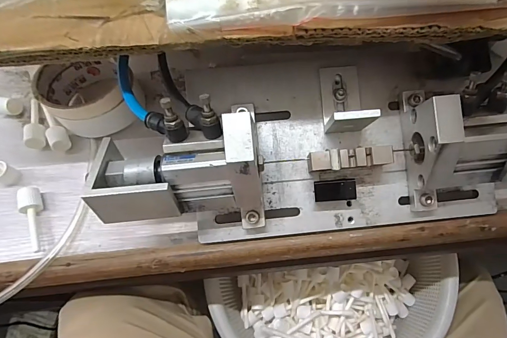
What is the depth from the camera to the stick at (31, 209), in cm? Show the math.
Edge pixels: (27, 186), (38, 252)
True span across the view ≈ 6.4 cm
Span in pixels = sqrt((38 - 27)^2 + (252 - 186)^2) = 67 px
Focal length ≈ 330 px
Depth = focal length * true span / span in pixels = 330 * 6.4 / 67 = 31.5 cm
